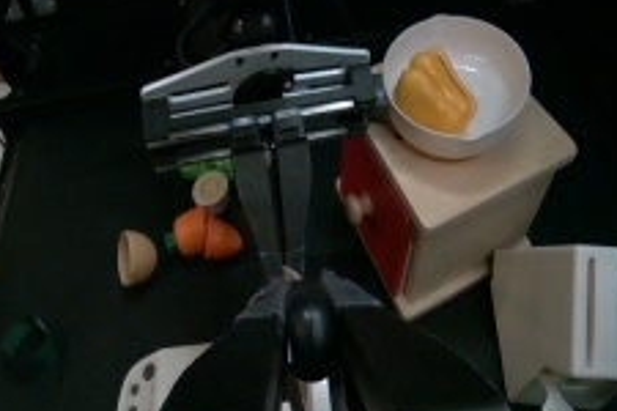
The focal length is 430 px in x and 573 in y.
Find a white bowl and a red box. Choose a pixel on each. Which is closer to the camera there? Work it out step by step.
White bowl: at (494, 64), depth ≈ 36.7 cm
Red box: at (453, 201), depth ≈ 33.3 cm
Compare the depths: 33.3 < 36.7
Answer: red box
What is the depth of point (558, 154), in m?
0.344
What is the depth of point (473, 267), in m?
0.411
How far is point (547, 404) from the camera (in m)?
0.300
